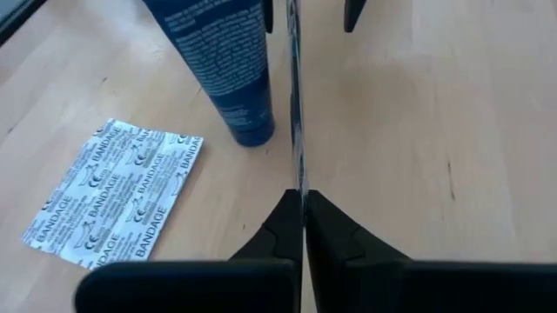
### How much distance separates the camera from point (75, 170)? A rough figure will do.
Depth: 7in.

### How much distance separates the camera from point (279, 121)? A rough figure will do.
Depth: 7in.

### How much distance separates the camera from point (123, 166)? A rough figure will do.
Depth: 7in.

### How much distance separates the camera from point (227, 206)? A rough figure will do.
Depth: 6in.

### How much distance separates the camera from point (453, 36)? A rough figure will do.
Depth: 8in.

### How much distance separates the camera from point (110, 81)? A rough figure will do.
Depth: 9in.

